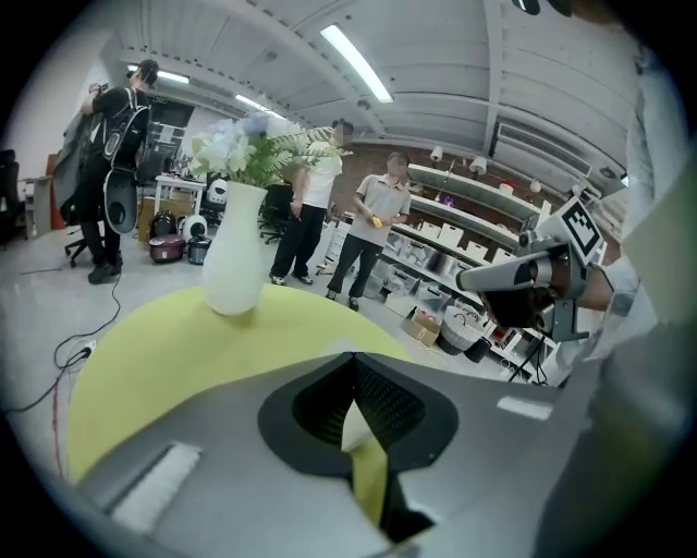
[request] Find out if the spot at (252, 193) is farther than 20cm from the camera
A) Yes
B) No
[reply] B) No
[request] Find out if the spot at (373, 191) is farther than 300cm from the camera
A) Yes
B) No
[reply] B) No
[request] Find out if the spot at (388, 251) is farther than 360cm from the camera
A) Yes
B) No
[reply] B) No
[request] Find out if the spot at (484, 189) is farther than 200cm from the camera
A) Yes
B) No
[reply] B) No
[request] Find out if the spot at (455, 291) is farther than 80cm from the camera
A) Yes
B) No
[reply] A) Yes
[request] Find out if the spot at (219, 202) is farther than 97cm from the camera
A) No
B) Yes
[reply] B) Yes
